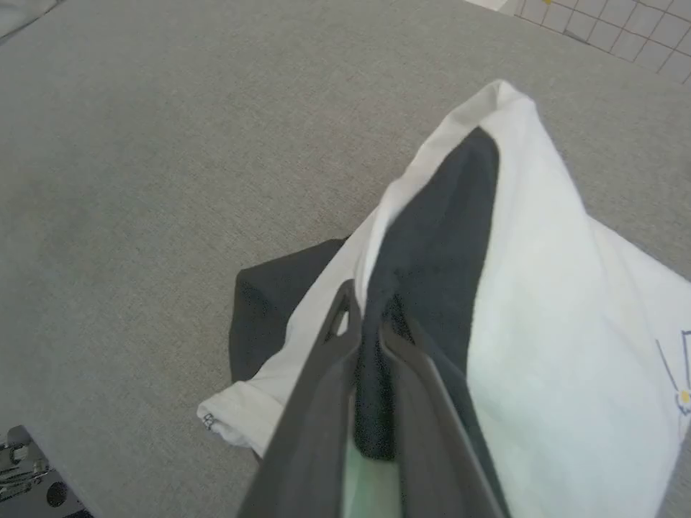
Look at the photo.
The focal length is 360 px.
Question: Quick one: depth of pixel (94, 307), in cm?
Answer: 22.9 cm

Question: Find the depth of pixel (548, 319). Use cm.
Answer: 13.3 cm

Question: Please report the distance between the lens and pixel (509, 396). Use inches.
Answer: 4.7 in

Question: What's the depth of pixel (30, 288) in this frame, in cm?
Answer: 24.2 cm

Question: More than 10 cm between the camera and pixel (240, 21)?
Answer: yes

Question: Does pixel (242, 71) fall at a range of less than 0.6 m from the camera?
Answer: yes

